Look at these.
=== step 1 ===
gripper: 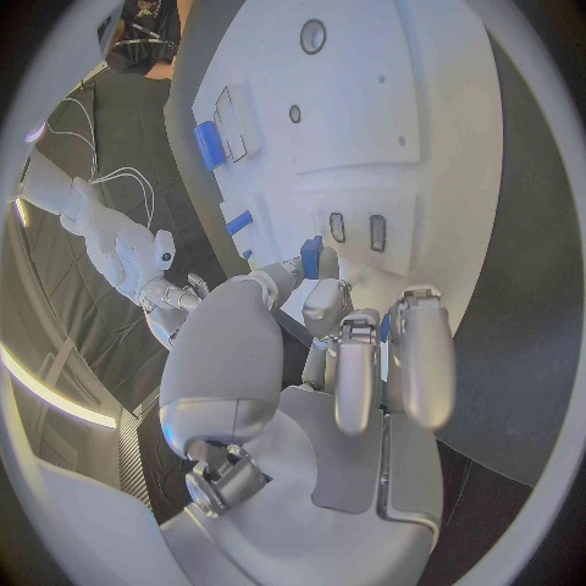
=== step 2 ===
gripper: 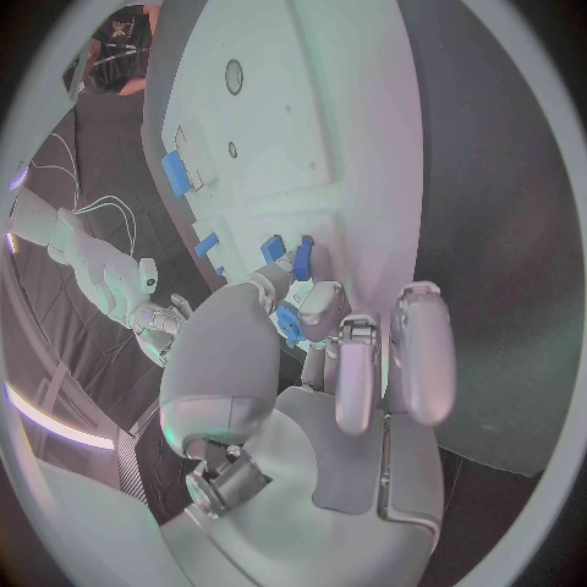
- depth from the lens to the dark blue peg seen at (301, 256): 11.7 cm
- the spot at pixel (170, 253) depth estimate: 91.1 cm
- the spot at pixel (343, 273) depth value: 12.5 cm
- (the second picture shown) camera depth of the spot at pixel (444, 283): 7.9 cm
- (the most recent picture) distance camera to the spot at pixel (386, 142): 6.1 cm
